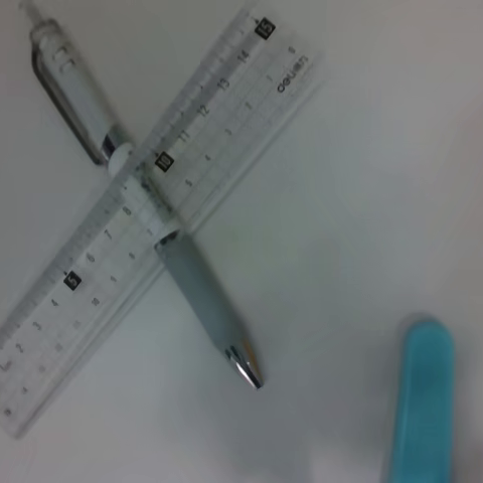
Q: need width of the pen
Use cm.
A: 1.1 cm
Q: i need the depth for the pen
Use cm.
A: Roughly 19.2 cm from the viewpoint.
Q: Check the length of the pen. Use cm.
A: I'd guess 5.6 cm.
Q: Find the real distance, not the image one, between the pen located at (208,312) and the teal scissors located at (426,391). Use cm.
A: My estimate is 6.8 cm.
